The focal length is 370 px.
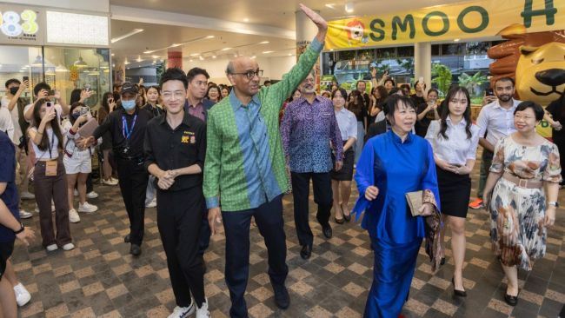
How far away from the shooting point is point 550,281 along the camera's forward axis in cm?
301

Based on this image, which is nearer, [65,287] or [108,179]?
[65,287]

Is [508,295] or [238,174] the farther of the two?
[508,295]

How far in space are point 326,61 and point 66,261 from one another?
16406 mm

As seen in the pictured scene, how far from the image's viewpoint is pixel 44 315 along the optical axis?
2641 mm

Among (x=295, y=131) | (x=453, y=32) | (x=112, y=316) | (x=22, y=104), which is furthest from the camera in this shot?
(x=22, y=104)

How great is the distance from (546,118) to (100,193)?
20.5 feet

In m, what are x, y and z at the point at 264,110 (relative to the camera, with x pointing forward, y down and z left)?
(2.37, -0.30, 0.11)

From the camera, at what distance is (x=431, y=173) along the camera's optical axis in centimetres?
220

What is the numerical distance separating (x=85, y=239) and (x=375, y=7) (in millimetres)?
9834

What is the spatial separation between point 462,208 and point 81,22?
748 centimetres

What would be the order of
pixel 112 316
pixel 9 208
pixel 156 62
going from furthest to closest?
pixel 156 62, pixel 112 316, pixel 9 208

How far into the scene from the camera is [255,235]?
412cm

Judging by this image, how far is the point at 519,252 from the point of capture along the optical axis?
2627 mm

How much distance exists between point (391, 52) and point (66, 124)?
51.0 ft

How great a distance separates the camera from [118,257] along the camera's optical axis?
358cm

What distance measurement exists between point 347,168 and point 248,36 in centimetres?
1119

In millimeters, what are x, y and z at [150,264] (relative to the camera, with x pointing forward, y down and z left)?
(3400, 959, 1195)

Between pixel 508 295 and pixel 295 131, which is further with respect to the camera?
pixel 295 131

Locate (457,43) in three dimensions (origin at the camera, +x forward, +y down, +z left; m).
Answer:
(16.17, -5.01, -7.56)

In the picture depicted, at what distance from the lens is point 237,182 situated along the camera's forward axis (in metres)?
2.28

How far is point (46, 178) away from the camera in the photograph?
3664 mm

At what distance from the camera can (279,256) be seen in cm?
258
